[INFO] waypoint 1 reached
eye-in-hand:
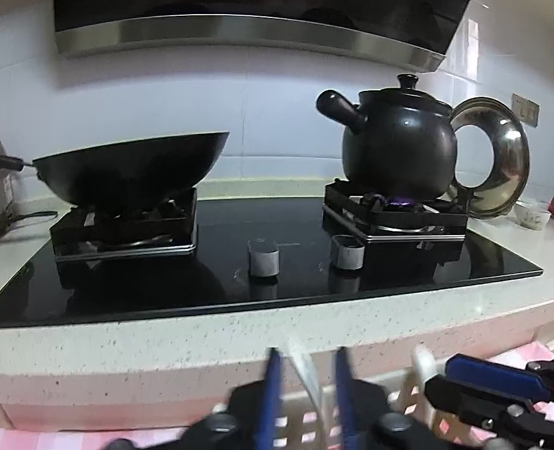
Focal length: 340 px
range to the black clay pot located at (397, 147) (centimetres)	49.7
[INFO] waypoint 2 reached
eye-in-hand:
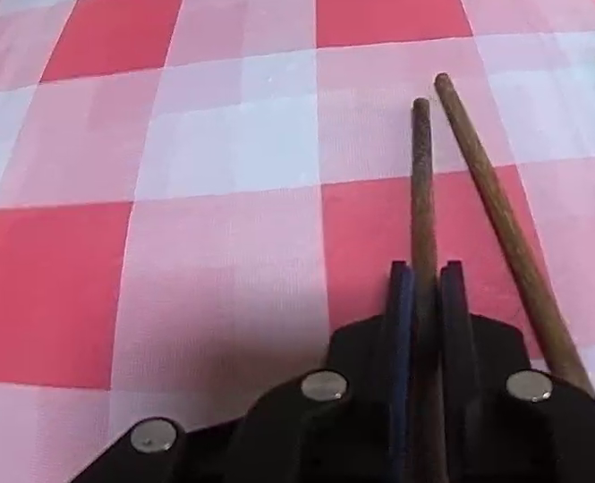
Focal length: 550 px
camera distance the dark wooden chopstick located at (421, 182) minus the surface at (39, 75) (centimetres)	-5.2
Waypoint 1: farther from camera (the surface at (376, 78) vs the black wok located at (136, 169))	surface at (376, 78)
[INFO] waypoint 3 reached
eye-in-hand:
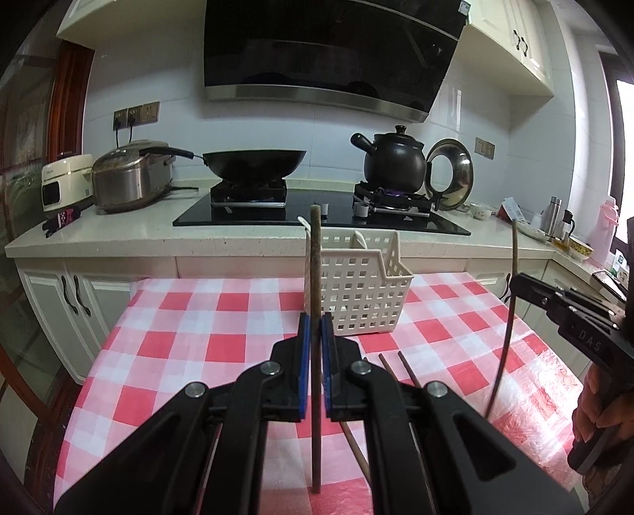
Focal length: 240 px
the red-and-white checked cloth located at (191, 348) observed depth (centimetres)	30.1
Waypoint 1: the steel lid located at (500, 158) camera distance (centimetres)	63.7
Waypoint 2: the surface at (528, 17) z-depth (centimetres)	17.9
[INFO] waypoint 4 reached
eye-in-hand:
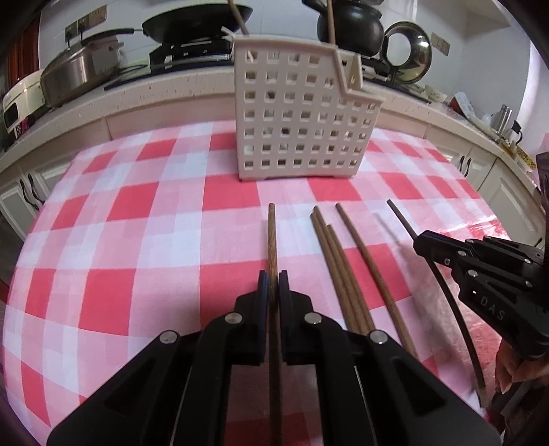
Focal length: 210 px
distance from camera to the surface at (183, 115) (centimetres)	30.9
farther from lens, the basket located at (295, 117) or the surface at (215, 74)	surface at (215, 74)
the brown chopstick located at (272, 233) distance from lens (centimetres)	16.8
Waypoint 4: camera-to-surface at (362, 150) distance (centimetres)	21.3
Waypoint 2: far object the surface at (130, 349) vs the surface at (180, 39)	surface at (180, 39)
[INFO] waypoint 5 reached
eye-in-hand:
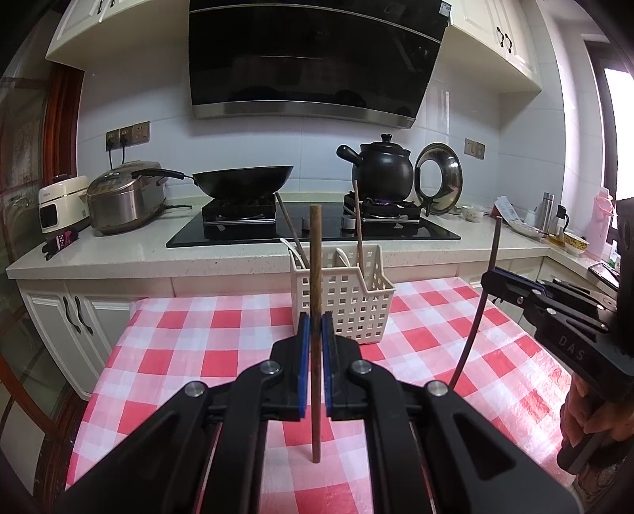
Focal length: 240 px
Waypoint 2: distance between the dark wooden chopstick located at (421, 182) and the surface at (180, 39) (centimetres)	11.1
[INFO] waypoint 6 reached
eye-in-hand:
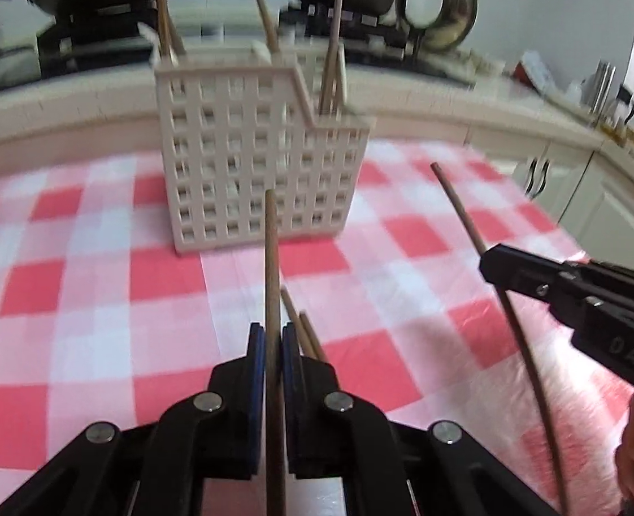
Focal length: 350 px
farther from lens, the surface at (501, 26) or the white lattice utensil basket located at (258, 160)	surface at (501, 26)
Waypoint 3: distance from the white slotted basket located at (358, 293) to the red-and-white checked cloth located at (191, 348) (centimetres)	25.2
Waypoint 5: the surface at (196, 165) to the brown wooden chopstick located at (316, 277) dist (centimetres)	100.0
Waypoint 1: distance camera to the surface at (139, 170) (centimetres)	39.1
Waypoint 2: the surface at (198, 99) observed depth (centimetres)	17.9
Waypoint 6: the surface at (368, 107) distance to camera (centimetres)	41.3
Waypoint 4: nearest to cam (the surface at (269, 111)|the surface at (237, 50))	surface at (237, 50)
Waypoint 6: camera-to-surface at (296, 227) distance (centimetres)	27.6
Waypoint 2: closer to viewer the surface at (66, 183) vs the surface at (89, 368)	surface at (89, 368)
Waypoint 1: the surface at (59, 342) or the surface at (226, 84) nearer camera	surface at (59, 342)
